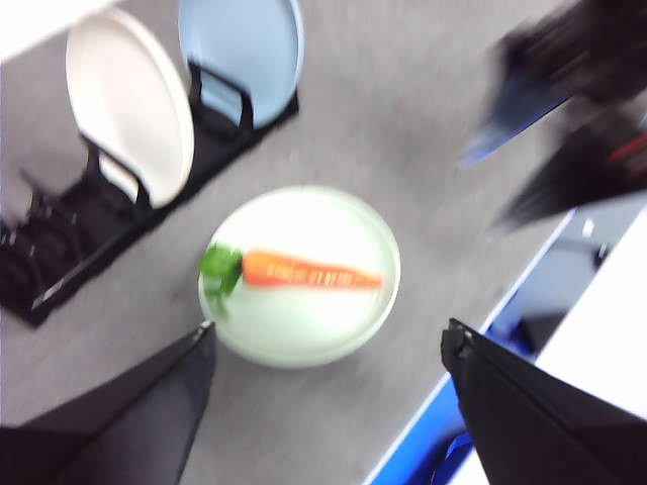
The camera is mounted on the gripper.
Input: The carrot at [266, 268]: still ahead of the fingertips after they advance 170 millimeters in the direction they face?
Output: yes
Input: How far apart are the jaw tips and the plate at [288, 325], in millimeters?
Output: 329 millimeters
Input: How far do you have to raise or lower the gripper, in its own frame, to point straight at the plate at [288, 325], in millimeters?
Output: 164 millimeters down
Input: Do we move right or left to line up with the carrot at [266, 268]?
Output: left
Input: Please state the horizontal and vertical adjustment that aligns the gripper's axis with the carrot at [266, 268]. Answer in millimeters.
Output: 64 millimeters to the left, 112 millimeters down
